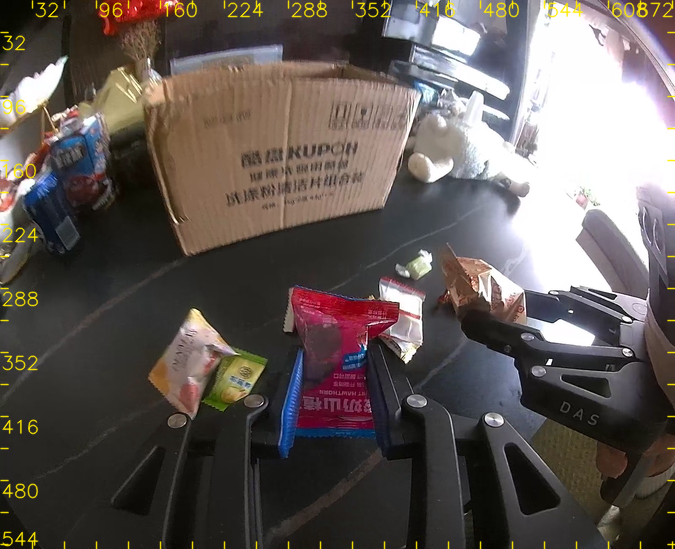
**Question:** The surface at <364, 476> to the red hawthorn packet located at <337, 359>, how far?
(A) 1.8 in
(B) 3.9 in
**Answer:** (B) 3.9 in

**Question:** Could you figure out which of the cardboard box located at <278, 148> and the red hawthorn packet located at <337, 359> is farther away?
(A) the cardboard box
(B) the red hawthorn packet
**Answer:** (A) the cardboard box

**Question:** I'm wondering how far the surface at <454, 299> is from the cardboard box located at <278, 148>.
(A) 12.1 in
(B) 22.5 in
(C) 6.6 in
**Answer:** (C) 6.6 in

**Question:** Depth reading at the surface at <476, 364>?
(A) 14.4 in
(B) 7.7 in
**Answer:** (B) 7.7 in

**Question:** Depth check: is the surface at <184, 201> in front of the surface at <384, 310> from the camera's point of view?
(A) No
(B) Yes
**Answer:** (A) No

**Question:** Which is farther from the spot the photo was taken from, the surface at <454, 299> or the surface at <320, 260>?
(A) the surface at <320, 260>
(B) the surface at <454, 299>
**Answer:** (A) the surface at <320, 260>

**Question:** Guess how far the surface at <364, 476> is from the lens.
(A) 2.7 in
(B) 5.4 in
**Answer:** (B) 5.4 in

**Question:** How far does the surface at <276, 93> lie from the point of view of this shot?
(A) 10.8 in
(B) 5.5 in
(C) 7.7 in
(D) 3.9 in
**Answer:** (B) 5.5 in

